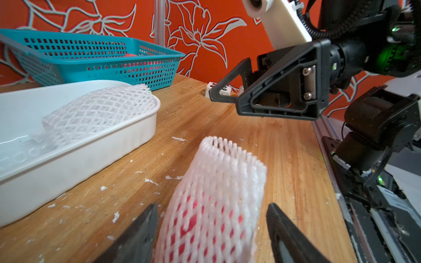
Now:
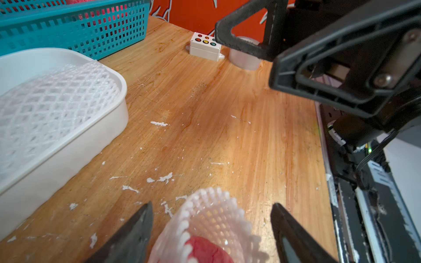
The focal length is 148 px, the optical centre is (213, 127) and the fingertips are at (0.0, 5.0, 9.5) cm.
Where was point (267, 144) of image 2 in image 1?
[273, 162]
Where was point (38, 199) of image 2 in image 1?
[77, 177]
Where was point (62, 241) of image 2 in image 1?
[90, 213]
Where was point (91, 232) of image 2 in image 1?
[115, 210]
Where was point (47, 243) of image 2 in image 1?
[78, 213]
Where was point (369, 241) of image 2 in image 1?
[395, 262]
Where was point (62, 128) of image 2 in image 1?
[103, 123]
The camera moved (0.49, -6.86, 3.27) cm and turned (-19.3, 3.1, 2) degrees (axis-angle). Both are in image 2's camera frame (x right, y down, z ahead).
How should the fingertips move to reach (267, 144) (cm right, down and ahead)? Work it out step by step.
Same point in image 1: (273, 162)
Lens distortion: small
With the camera's turn undone = (273, 162) rotated by (19.3, -3.1, -2) degrees = (263, 109)
Parallax in y = 109 − 144 = -35 px
Pixels from centre = 109 − 127 = -18 px
Depth = (focal length × move down − pixels from centre × move ahead) / parallax = (148 × (-6.86) − (-18) × 3.27) / (-35) = (-1015.28 − (-58.86)) / (-35) = -956.42 / (-35) = 27.3 cm
Right of the camera ≈ 10.0 cm
Down from the camera ≈ 2.9 cm
Offset = (right, down, depth) − fingertips = (10.0, 2.9, 27.3) − (0.0, 5.0, 9.5) = (10.0, -2.1, 17.8) cm
Between the fingers? no
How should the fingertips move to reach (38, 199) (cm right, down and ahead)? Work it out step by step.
Same point in image 1: (77, 177)
Lens distortion: small
With the camera's turn undone = (77, 177) rotated by (19.3, -3.1, -2) degrees = (71, 131)
Parallax in y = 131 − 199 = -68 px
Pixels from centre = 131 − 127 = 4 px
Depth = (focal length × move down − pixels from centre × move ahead) / parallax = (148 × (-6.86) − 4 × 3.27) / (-68) = (-1015.28 − 13.08) / (-68) = -1028.36 / (-68) = 15.1 cm
Right of the camera ≈ -17.9 cm
Down from the camera ≈ 6.9 cm
Offset = (right, down, depth) − fingertips = (-17.9, 6.9, 15.1) − (0.0, 5.0, 9.5) = (-17.9, 1.9, 5.6) cm
Between the fingers? no
